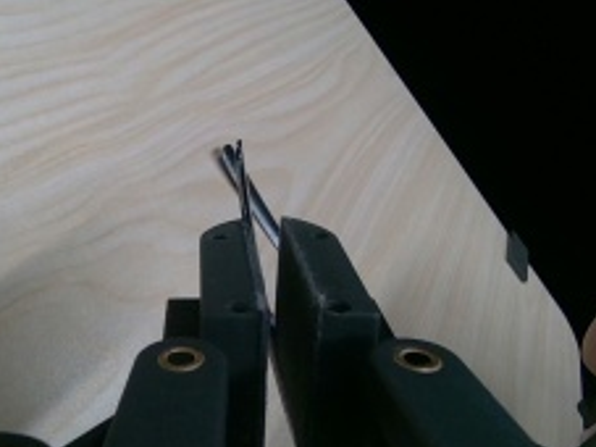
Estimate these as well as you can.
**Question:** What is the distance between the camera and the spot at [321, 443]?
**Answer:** 3.3 inches.

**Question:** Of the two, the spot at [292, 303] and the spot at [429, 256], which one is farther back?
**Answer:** The spot at [429, 256].

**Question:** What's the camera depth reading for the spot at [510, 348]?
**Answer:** 13.5 inches.

